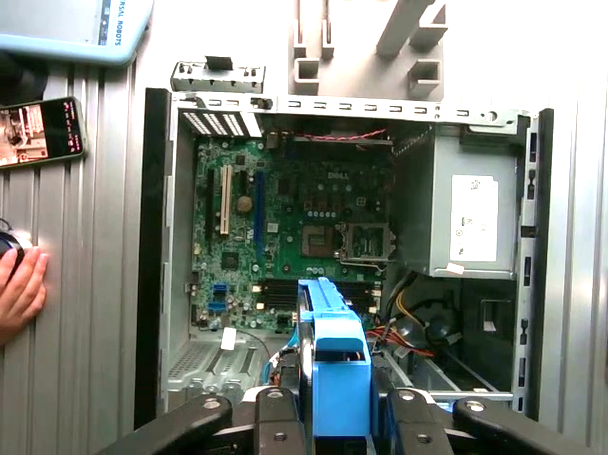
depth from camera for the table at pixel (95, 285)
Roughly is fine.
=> 49 cm.
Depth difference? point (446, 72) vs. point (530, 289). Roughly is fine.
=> Point (446, 72) sits 17 cm further back.
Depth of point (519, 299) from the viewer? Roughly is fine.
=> Maybe 34 cm.
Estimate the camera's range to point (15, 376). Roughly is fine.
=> I'd say 49 cm.
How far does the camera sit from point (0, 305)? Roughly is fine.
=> 44 cm.
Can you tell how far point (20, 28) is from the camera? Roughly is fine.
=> Looks like 46 cm.
